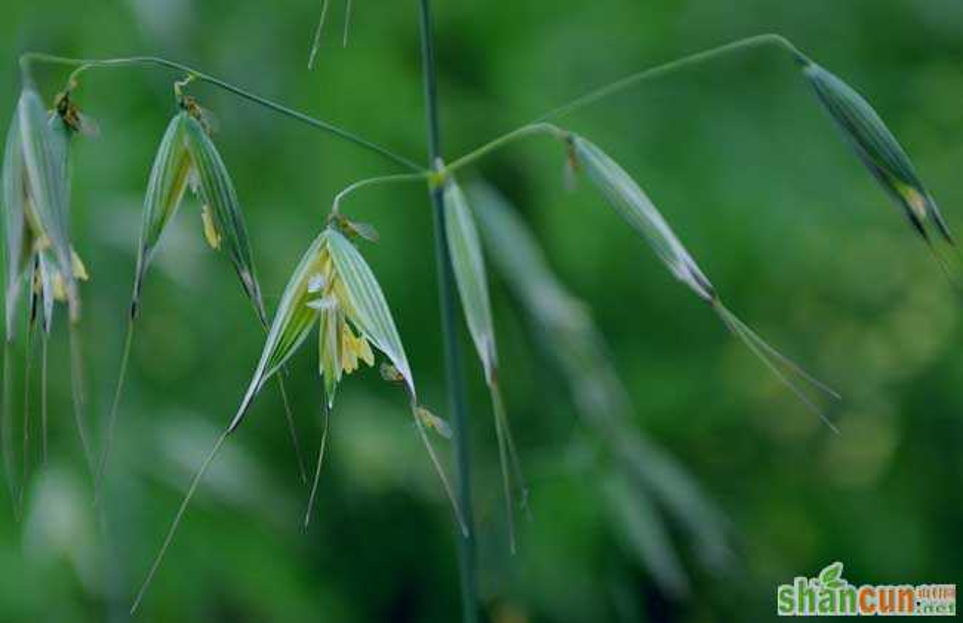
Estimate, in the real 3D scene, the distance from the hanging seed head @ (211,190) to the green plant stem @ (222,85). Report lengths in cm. 1.1 cm.
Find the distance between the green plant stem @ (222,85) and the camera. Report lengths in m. 0.187 m.
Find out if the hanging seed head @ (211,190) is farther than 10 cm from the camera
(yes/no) Yes.
